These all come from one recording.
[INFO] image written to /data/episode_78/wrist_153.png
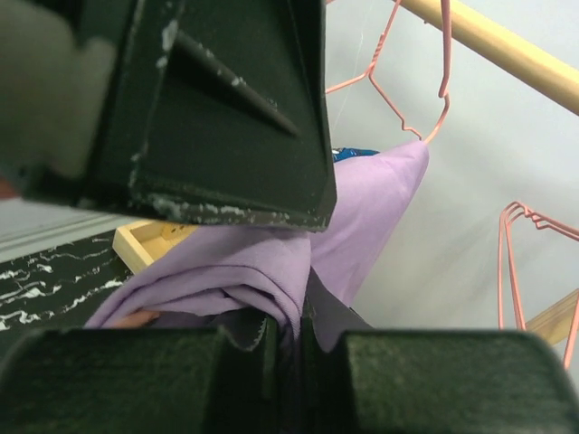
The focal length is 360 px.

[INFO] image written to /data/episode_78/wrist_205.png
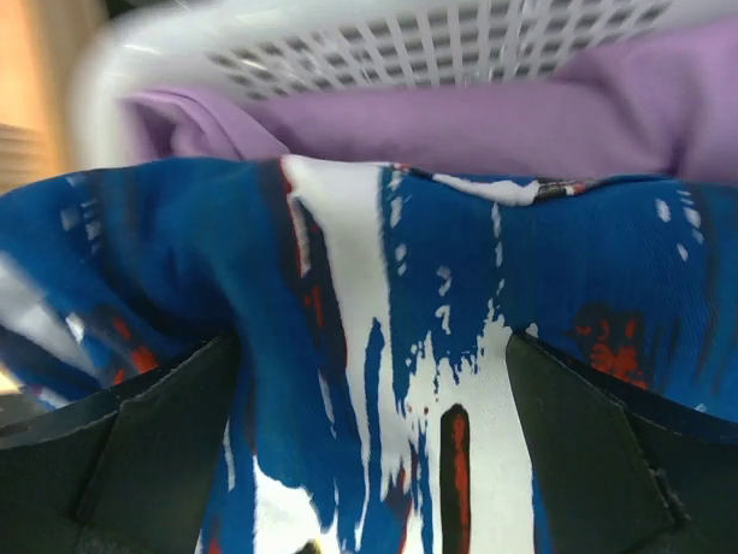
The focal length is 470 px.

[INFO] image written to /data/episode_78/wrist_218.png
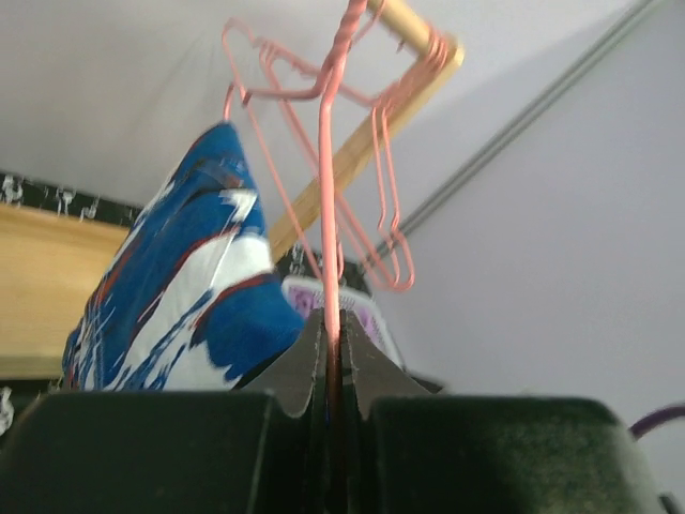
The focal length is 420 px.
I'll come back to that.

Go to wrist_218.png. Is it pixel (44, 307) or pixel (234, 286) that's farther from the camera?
Pixel (44, 307) is farther.

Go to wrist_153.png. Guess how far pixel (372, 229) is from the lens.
Pixel (372, 229) sits about 20.1 centimeters away.

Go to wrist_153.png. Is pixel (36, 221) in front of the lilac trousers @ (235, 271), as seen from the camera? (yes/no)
no

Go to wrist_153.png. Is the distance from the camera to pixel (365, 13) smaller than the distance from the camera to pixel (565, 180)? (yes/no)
no

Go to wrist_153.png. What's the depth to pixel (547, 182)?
Maybe 54.1 centimeters.

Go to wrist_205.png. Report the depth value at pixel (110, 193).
Depth: 13.7 centimeters.

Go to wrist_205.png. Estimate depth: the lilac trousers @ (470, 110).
Close to 17.0 centimeters.

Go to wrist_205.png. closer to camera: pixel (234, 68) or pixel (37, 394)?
Pixel (37, 394) is in front.

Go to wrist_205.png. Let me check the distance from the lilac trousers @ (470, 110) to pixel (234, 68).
About 8.9 centimeters, straight-line.

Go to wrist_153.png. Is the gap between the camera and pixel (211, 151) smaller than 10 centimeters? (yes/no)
yes

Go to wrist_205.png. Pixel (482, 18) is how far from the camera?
Close to 15.7 centimeters.

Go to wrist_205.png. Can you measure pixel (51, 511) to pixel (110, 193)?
~9.7 centimeters

